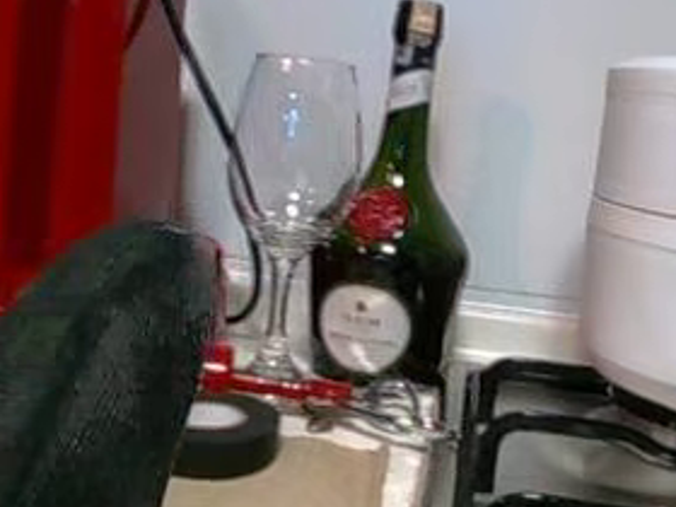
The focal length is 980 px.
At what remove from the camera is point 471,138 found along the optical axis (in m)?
0.686

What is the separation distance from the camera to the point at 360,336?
0.593 meters

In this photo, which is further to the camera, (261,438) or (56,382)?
(261,438)

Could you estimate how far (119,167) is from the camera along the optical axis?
1.860 ft

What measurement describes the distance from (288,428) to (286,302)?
90 millimetres

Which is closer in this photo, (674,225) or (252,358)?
(674,225)

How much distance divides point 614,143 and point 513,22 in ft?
0.654

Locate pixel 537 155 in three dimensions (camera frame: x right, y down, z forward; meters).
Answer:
(0.142, -0.069, 0.680)

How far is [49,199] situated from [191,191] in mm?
168

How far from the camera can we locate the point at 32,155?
1.742ft

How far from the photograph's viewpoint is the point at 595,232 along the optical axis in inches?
20.48

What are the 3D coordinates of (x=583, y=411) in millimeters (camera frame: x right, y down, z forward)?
(137, 88, 540)

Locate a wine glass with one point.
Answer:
(293, 165)

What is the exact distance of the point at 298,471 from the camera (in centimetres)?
47.3

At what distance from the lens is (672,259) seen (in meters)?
0.460

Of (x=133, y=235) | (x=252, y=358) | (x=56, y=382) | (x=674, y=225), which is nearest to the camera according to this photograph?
(x=56, y=382)

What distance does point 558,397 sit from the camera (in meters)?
0.570

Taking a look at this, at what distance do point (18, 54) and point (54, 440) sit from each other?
0.481 m
